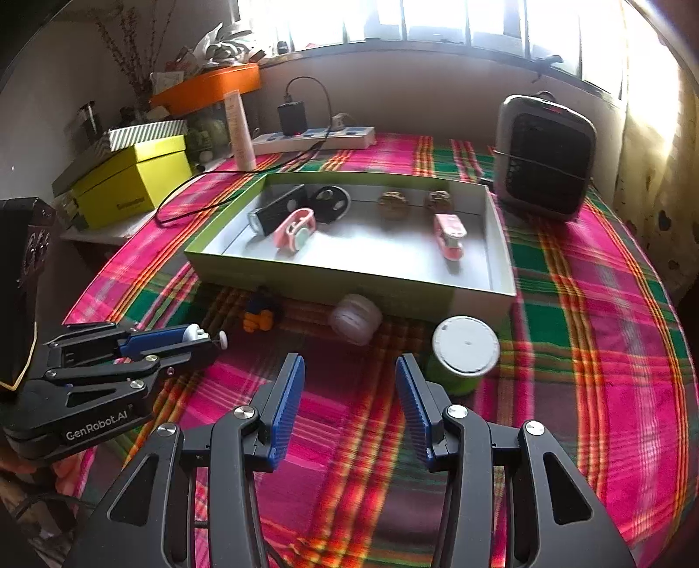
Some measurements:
I'd like to know which is nearer the camera: the point at (485,254) or the point at (154,132).
Answer:
the point at (485,254)
Can you tell how far the point at (422,407) is from the camera?
Answer:
roughly 8.1 cm
For this image, determine the depth of the point at (341,209).
Answer:
roughly 23.8 cm
In this image, which is closer: the point at (254,459) or the point at (174,238)?
Answer:
the point at (254,459)
I want to know how far the point at (485,254) is from the point at (230,188).
Answer:
roughly 35.3 cm
Tell me how far into the scene the point at (230,188) sits, measured from the camera.
Answer:
roughly 35.6 cm
how far apart the point at (154,132) and the point at (254,459)
Answer:
roughly 54.7 cm
